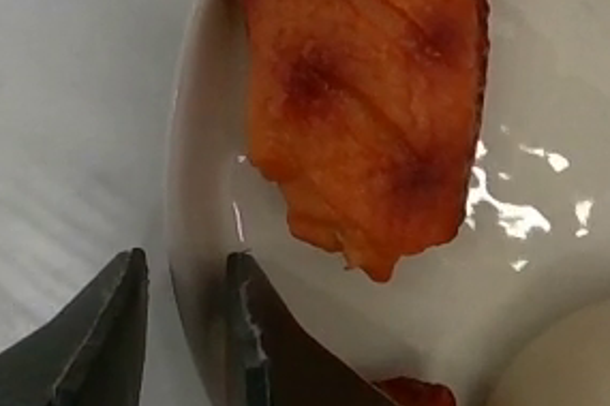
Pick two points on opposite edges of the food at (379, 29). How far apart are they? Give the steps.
Physical size ≈ 3.6 cm
Edge pixels: (246, 23), (485, 34)
Apparent size = sqrt((485 - 246)^2 + (34 - 23)^2) = 239 px
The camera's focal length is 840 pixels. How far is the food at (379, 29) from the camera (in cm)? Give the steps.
Distance from the camera = focal length * physical size / apparent size = 840 * 3.6 / 239 = 12.7 cm
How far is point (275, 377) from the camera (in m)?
0.090
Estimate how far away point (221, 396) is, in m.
0.155
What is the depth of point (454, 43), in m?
0.125
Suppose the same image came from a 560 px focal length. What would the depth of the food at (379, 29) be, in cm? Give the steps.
Distance from the camera = focal length * physical size / apparent size = 560 * 3.6 / 239 = 8.4 cm
